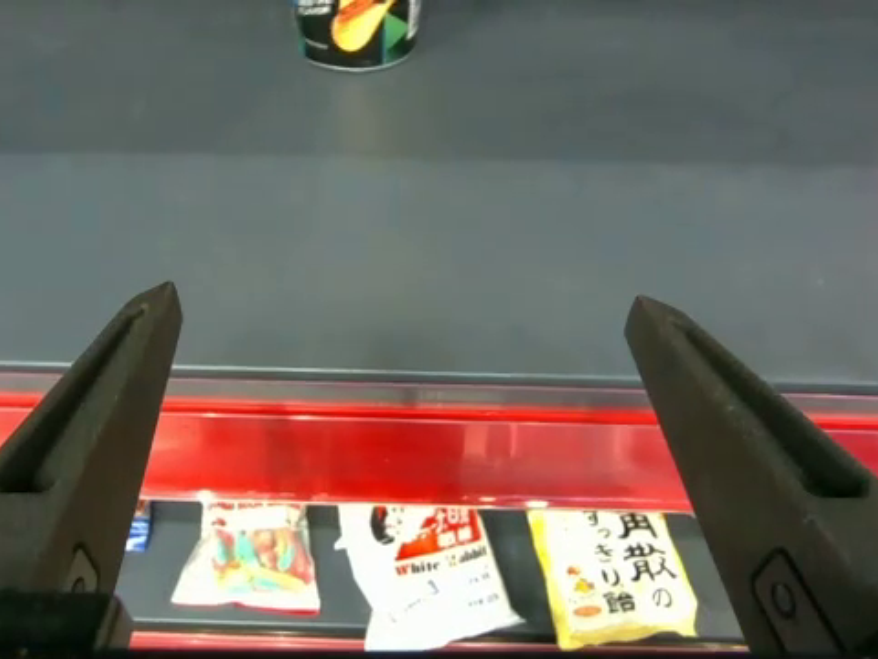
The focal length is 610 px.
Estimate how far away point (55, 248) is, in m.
0.21
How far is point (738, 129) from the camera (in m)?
0.24
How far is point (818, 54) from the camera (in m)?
0.28
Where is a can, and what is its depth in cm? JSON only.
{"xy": [357, 33], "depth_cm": 26.4}
